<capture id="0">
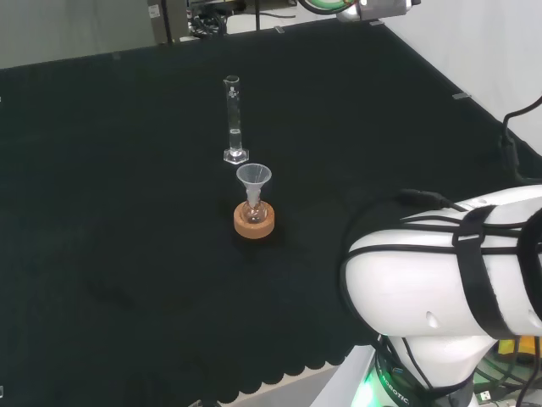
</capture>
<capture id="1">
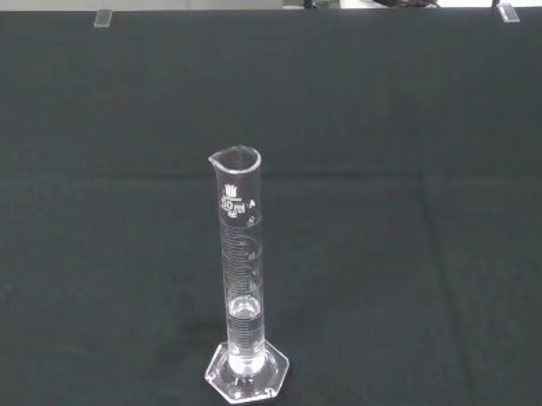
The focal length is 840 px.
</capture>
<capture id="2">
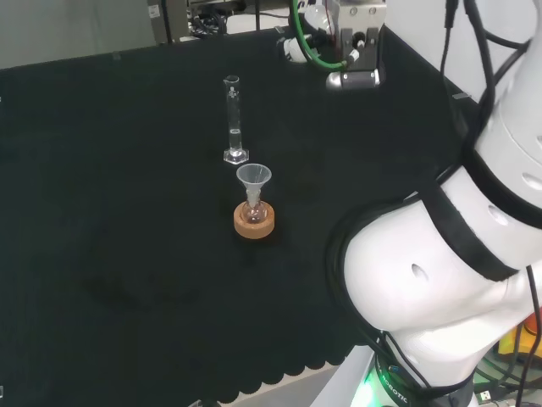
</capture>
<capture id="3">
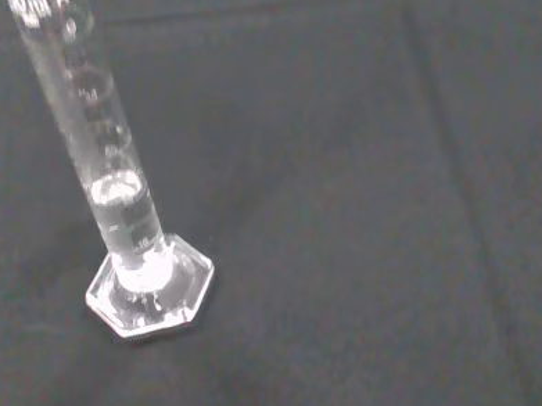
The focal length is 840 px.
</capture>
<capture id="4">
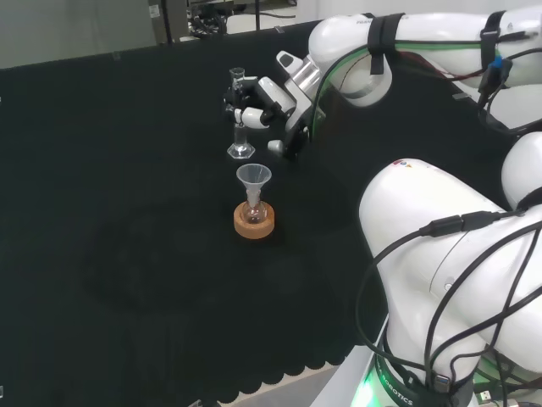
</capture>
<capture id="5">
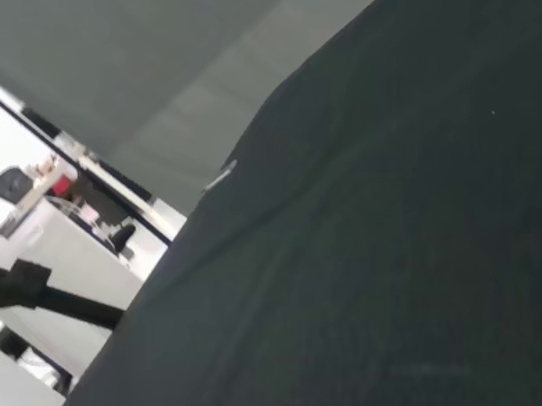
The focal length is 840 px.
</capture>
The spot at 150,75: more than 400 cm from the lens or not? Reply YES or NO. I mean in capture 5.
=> NO
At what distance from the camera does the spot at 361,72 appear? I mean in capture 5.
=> around 61.9 cm
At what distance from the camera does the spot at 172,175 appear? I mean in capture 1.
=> around 80.6 cm
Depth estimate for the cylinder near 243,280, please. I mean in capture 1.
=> around 54.6 cm
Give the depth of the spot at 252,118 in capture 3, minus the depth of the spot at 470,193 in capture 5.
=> 17.4 cm
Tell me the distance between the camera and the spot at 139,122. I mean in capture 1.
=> around 87.3 cm
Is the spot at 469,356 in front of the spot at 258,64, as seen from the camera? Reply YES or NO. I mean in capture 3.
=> YES
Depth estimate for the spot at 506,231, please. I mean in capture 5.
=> around 28.2 cm
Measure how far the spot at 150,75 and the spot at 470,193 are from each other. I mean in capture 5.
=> around 139.4 cm
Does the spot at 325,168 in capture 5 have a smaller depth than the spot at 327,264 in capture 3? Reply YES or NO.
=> NO
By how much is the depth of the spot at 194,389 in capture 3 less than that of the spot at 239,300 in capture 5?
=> 8.7 cm
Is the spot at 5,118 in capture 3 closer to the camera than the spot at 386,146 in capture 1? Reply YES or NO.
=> YES
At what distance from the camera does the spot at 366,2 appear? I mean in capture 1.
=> around 252.0 cm
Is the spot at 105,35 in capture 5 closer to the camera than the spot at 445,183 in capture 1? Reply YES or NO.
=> NO
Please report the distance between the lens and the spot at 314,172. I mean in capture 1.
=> around 80.9 cm
